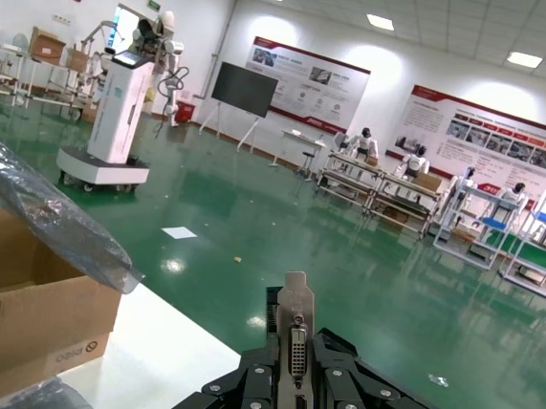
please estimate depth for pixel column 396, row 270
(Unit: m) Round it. 4.1 m
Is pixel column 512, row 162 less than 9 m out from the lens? Yes
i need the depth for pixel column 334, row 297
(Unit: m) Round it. 3.0 m
